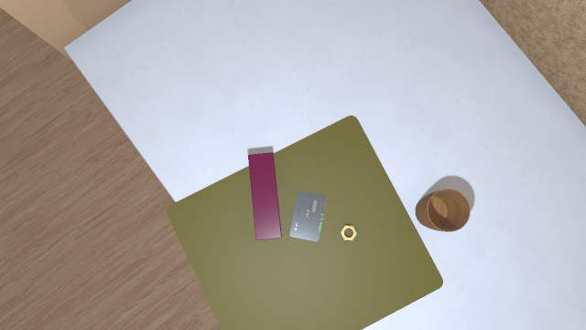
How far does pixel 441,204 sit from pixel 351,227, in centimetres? 17.4
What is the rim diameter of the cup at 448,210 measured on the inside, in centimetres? 6.8
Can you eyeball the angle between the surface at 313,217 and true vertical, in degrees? 90
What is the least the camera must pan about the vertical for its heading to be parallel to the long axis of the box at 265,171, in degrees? 7
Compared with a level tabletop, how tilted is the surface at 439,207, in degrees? 1
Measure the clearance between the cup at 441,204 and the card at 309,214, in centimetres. 16.3
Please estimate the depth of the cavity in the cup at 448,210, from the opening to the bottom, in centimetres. 9.8
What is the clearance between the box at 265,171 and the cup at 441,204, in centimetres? 24.2
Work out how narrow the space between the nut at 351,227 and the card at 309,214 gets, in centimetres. 3.5
